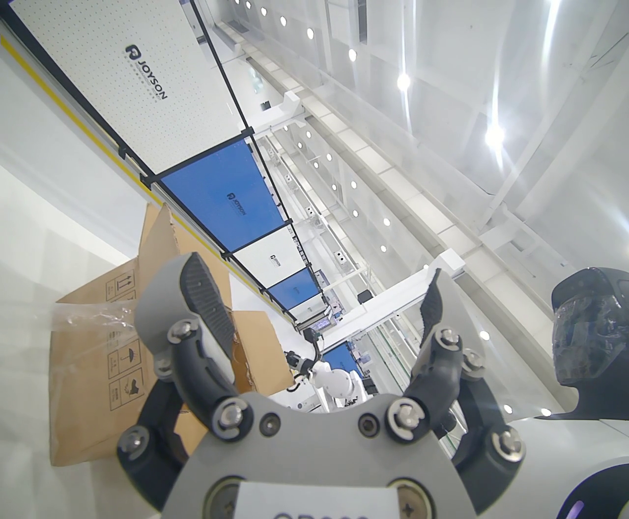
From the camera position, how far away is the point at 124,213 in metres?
1.708

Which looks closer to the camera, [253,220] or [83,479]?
[83,479]

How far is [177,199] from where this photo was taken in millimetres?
2573

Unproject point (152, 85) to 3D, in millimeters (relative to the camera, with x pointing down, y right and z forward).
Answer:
(-1377, -1332, 1746)

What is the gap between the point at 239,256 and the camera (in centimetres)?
374.2

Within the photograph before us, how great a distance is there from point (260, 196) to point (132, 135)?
1.441 meters

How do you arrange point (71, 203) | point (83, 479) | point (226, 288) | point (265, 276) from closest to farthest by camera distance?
point (83, 479) < point (226, 288) < point (71, 203) < point (265, 276)

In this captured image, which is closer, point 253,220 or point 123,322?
point 123,322

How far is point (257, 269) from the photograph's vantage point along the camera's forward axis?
4227mm

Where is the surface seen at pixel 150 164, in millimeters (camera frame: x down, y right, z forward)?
(-915, -1641, 2178)

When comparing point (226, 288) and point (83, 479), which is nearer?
point (83, 479)

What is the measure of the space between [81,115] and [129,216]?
2.874 ft

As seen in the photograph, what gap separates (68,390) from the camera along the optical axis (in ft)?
0.906

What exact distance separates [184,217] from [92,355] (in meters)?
2.884

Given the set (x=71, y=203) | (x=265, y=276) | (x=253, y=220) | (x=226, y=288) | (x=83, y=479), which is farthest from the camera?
(x=265, y=276)

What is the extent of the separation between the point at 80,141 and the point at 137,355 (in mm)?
2195

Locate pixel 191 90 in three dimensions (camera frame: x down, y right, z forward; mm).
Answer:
(-1425, -1094, 1898)

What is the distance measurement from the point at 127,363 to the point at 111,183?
6.920 ft

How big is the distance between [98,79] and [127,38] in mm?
368

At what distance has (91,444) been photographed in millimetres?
247

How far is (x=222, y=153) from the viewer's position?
2423 millimetres

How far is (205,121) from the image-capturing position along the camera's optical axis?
2.127 meters

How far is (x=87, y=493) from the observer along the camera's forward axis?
0.833ft
